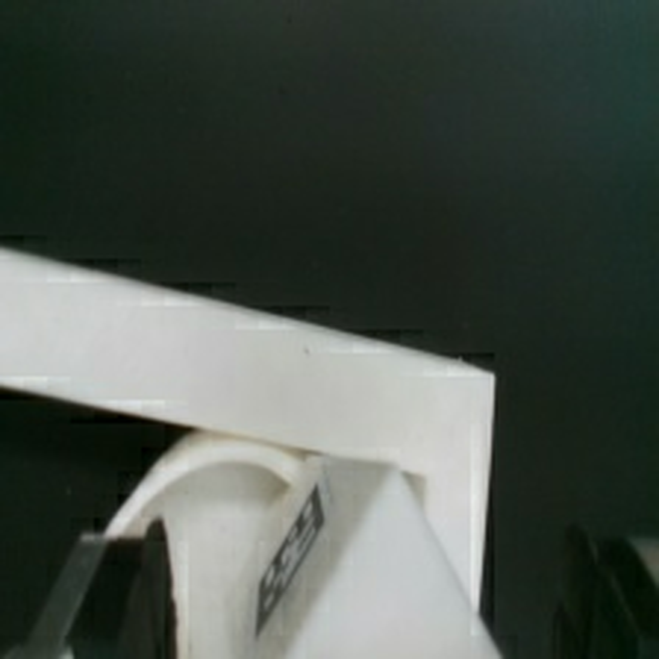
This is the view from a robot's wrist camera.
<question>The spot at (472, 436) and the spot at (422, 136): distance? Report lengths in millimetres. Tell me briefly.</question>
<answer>The real-world distance between the spot at (472, 436) and the spot at (422, 136) is approximately 65mm.</answer>
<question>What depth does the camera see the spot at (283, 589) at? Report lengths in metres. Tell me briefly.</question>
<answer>From the lens, the spot at (283, 589) is about 0.100m away.</answer>
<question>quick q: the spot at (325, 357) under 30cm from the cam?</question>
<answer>Yep.</answer>
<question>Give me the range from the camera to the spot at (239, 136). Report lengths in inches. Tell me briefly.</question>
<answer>The camera is separated from the spot at (239, 136) by 6.4in.</answer>
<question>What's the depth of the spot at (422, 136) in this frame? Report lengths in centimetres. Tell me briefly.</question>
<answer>Measured from the camera, the spot at (422, 136) is 17.0cm away.</answer>
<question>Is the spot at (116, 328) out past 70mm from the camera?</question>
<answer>Yep.</answer>
